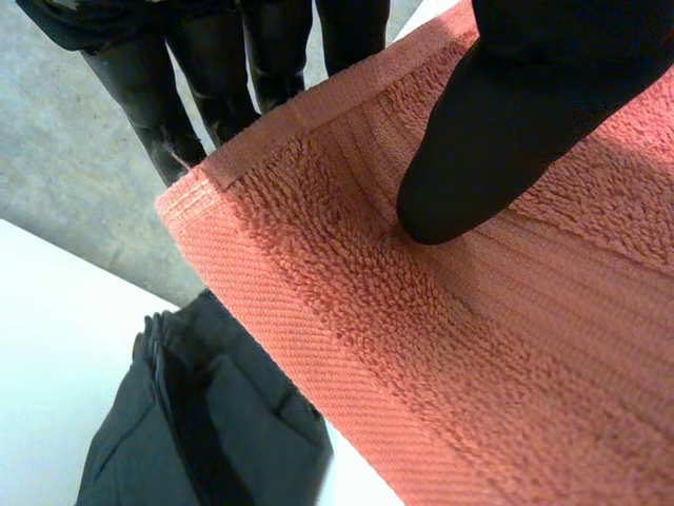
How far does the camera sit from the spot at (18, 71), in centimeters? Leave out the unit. 46.6
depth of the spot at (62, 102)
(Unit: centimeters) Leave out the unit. 48.8
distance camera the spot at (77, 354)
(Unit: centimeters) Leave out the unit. 44.4
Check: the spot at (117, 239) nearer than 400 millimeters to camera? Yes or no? no
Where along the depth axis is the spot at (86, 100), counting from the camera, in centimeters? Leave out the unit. 49.3
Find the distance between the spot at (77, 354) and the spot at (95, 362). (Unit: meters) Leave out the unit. 0.020
